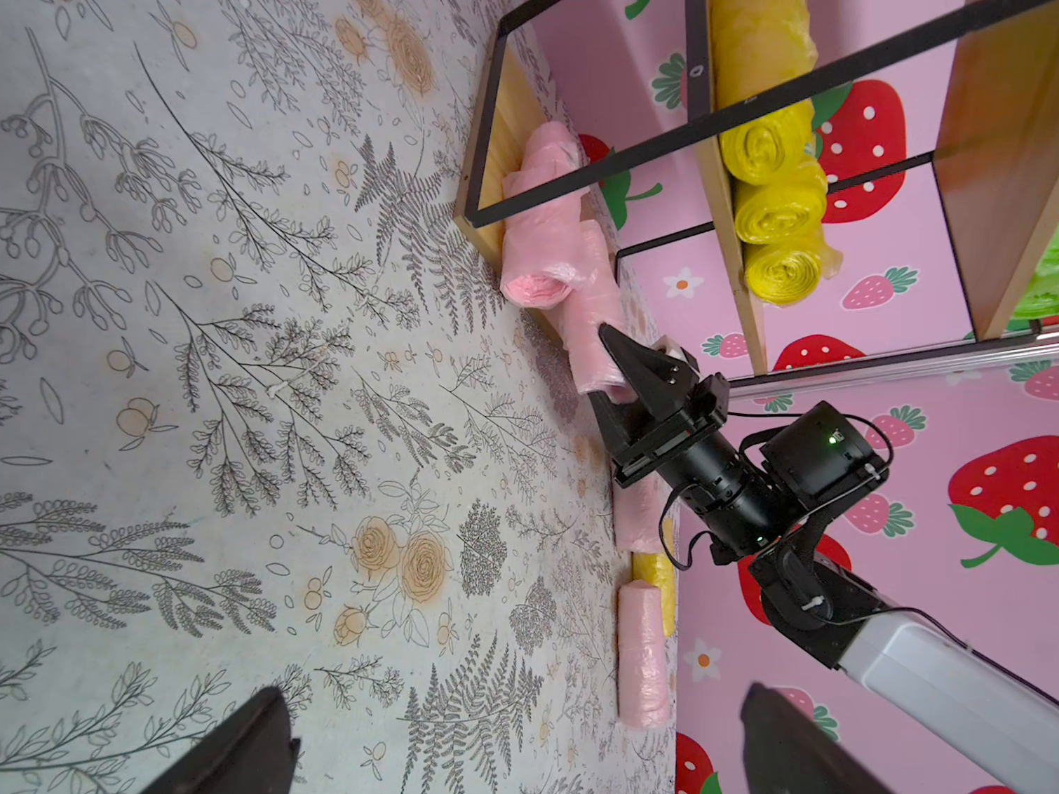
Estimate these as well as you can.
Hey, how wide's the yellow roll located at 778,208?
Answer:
3.7 cm
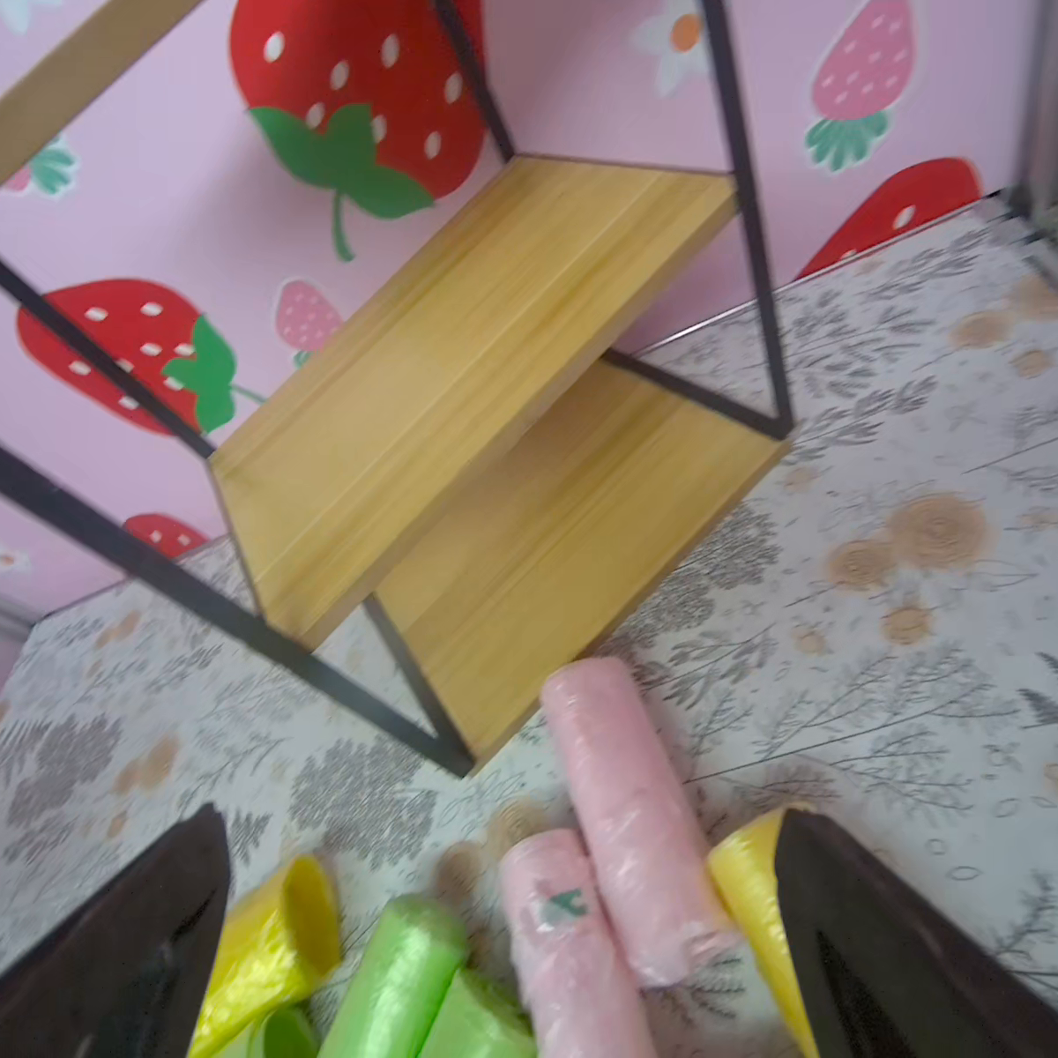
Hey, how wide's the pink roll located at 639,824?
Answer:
5.1 cm
